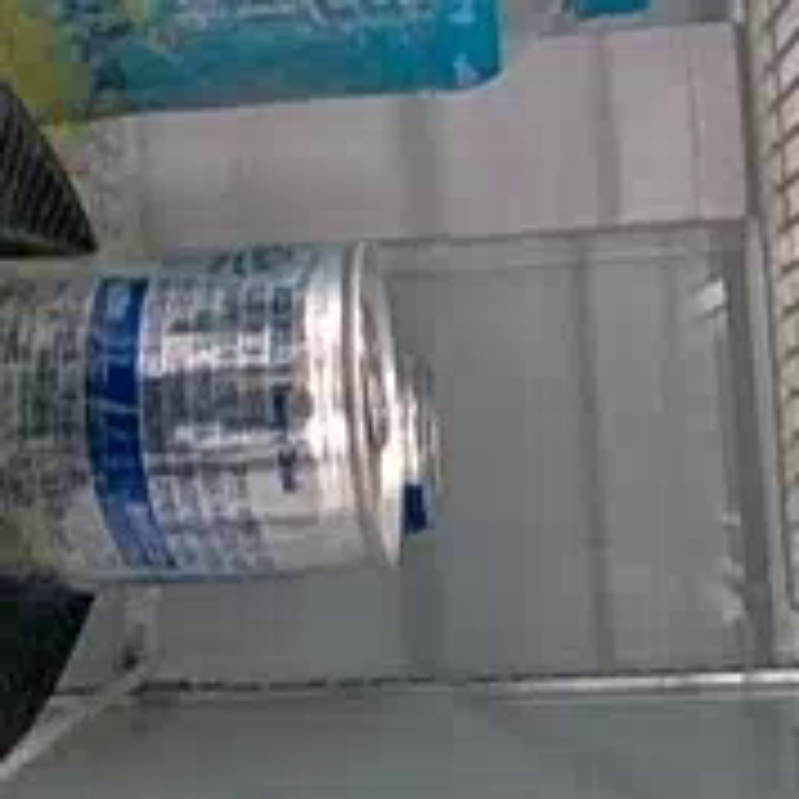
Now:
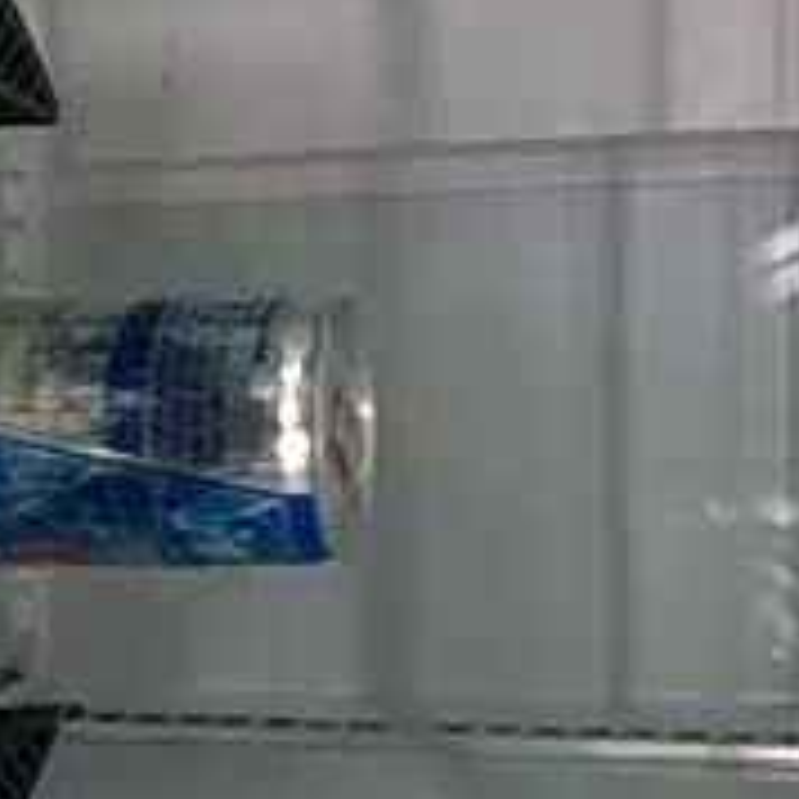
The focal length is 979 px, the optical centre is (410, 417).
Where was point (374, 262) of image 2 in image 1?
[402, 330]
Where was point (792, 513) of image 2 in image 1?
[728, 514]
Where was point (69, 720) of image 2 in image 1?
[179, 691]
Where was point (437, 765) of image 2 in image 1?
[475, 705]
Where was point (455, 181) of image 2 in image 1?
[460, 267]
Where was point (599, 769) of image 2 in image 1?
[595, 700]
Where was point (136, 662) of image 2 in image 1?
[227, 650]
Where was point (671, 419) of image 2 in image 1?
[632, 439]
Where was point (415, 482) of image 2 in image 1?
[440, 497]
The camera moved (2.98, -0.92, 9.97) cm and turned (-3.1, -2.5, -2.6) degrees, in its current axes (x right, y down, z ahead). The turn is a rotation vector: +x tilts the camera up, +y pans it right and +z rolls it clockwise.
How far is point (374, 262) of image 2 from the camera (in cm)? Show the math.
In image 1: (402, 330)
Lens distortion: small
Corrected for the turn = (402, 330) rotated by (3.1, 2.5, 2.6) degrees = (450, 277)
Shift in x = 450 − 374 = 76 px
Pixels from centre = 450 − 410 = 40 px
Depth = (focal length × move right − pixels from centre × move ahead) ÷ shift = (979 × 2.98 − 40 × 9.97) ÷ 76 = (2917.42 − 398.8) ÷ 76 = 2518.62 ÷ 76 = 33.1 cm
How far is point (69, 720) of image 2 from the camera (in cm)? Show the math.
In image 1: (179, 691)
Lens distortion: small
Corrected for the turn = (179, 691) rotated by (3.1, 2.5, 2.6) degrees = (216, 623)
Shift in x = 216 − 69 = 147 px
Pixels from centre = 216 − 410 = -194 px
Depth = (focal length × move right − pixels from centre × move ahead) ÷ shift = (979 × 2.98 − (-194) × 9.97) ÷ 147 = (2917.42 − (-1934.18)) ÷ 147 = 4851.6 ÷ 147 = 33.0 cm
